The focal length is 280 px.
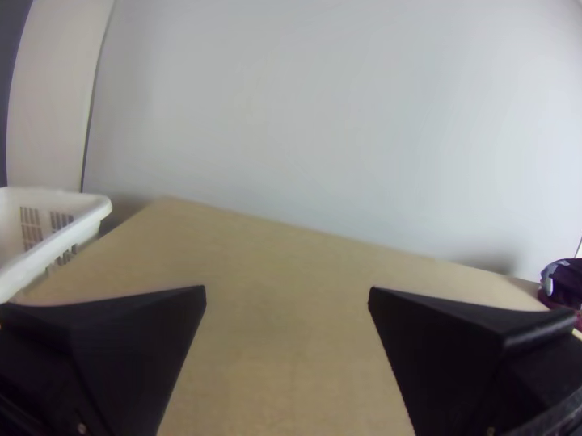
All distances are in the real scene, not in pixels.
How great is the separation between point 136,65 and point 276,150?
0.443 meters

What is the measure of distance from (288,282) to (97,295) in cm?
23.2

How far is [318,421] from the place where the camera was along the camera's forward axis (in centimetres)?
17.4

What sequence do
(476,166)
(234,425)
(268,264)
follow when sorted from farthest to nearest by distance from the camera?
(476,166), (268,264), (234,425)

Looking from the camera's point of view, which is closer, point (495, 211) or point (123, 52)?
point (123, 52)

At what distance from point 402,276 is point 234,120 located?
1.605ft

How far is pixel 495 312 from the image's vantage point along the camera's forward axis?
5.4 centimetres

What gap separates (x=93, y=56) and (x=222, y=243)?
2.306 feet

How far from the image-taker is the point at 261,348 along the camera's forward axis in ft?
0.779

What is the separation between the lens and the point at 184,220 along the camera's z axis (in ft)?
1.466

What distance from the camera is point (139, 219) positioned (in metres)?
0.404

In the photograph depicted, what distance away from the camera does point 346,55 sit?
1.801ft

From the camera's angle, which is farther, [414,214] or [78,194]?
[414,214]

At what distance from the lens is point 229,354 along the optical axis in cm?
22.1

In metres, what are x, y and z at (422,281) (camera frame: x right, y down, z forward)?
(0.231, 0.110, 0.442)

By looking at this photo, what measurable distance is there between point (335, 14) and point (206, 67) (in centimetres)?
32.5

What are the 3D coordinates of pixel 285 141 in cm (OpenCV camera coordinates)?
(-1.2, -17.7, 62.8)

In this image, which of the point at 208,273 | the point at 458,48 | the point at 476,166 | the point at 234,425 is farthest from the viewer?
the point at 476,166

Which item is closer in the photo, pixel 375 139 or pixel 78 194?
pixel 78 194

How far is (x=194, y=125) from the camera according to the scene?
24.38 inches

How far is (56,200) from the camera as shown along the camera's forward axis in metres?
0.385

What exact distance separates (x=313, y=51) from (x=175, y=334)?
2.082 ft

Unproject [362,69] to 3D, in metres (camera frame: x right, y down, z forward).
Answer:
(0.165, -0.342, 0.560)
